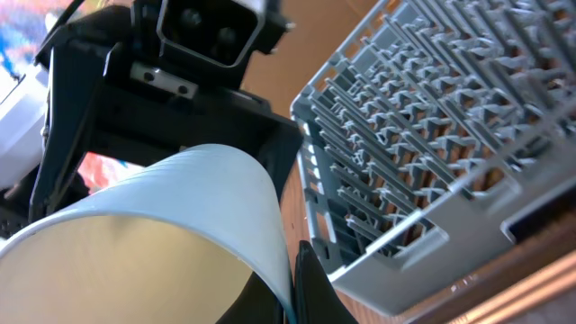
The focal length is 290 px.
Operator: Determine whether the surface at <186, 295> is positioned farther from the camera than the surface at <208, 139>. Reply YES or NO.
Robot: NO
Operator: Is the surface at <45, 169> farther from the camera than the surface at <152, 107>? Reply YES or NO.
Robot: NO
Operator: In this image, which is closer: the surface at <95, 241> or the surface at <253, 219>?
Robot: surface at <253, 219>
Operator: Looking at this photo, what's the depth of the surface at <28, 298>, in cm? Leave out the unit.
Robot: 8.4
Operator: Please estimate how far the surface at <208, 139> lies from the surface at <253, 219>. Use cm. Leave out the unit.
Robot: 11.7
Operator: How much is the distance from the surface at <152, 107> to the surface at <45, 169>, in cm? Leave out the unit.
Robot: 7.2
